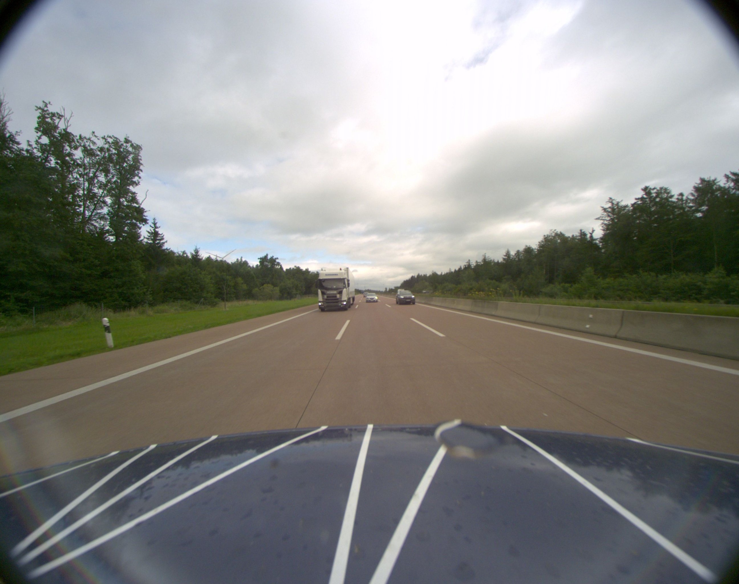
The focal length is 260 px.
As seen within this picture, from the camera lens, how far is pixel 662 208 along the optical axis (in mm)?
58195

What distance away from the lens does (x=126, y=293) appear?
122 feet

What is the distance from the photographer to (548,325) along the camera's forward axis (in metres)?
10.2

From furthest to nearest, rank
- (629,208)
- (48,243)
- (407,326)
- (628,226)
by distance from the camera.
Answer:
(629,208), (628,226), (48,243), (407,326)

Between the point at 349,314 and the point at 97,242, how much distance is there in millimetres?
43091

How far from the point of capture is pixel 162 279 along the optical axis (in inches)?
1741

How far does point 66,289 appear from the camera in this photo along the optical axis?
32.5 m

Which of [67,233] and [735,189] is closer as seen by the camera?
[67,233]

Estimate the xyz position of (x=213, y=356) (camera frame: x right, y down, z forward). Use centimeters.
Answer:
(-448, 175, 737)

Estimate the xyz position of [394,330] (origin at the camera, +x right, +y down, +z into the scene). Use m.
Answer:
(0.99, 1.50, 11.14)

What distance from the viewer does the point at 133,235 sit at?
3819cm

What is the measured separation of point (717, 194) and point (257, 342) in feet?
279

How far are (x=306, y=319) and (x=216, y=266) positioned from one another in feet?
249

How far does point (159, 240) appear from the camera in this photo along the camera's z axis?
49.5 meters

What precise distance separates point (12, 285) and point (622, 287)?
82256 millimetres

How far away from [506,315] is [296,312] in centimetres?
1738

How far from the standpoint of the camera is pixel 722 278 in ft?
105

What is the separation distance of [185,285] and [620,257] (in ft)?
324

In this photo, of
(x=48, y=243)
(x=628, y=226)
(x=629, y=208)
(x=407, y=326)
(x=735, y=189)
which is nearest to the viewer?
(x=407, y=326)

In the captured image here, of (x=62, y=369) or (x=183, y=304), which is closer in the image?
(x=62, y=369)

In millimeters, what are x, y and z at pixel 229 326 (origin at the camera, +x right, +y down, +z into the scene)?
(-7903, 1753, 14538)

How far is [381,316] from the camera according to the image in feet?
55.6

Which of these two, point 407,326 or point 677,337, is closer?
point 677,337
